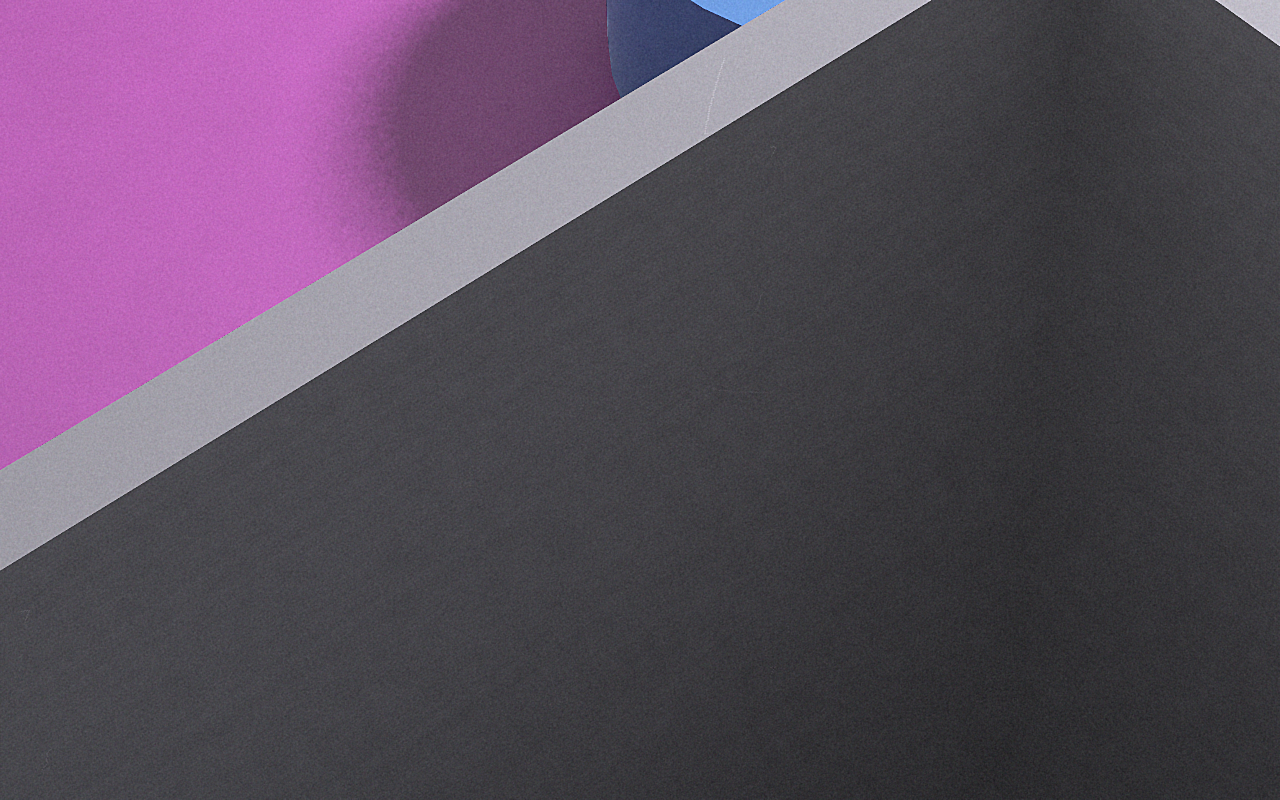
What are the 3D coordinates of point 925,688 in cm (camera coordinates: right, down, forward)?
(4.1, 4.1, 48.6)

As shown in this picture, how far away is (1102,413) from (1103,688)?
5.5cm

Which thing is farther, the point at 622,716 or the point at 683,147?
the point at 622,716

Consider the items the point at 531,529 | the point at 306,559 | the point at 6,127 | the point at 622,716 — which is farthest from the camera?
the point at 6,127

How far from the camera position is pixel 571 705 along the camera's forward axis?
42.2 cm

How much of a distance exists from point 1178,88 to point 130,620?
0.135 meters

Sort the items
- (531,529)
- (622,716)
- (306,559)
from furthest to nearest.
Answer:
(622,716) > (531,529) > (306,559)

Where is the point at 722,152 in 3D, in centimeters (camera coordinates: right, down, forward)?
(0.9, -2.7, 37.0)

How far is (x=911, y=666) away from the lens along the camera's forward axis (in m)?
0.479

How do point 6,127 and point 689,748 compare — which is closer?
point 689,748

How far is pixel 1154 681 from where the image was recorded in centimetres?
47.0

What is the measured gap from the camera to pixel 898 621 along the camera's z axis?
468mm

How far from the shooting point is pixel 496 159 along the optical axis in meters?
0.673

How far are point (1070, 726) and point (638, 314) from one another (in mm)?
146

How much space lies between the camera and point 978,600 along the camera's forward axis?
48.0cm

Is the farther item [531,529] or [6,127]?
[6,127]

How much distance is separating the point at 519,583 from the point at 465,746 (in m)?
0.026

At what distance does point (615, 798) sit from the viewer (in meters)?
0.444

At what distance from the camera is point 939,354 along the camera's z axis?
1.410ft

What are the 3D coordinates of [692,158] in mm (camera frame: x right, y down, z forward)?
(6, -26, 367)

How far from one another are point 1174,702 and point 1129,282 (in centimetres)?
7.4

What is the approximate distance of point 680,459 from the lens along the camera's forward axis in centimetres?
40.3

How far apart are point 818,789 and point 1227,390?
0.098 meters
